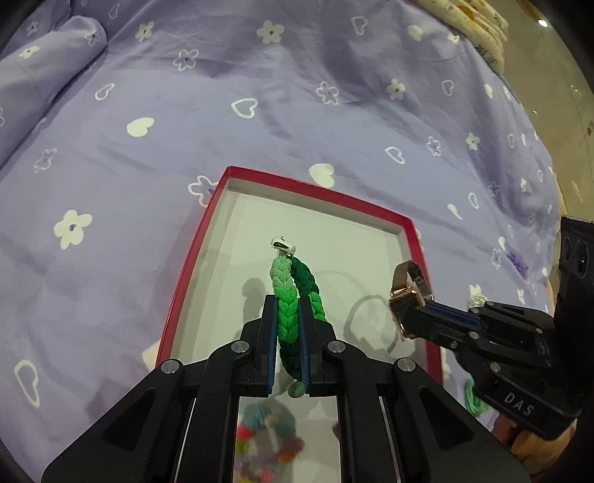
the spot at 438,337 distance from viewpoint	4.1 in
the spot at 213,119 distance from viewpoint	10.0 in
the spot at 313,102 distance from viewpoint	11.9 in
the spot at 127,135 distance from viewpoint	8.1 in
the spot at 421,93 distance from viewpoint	12.7 in
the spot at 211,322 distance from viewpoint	5.9 in
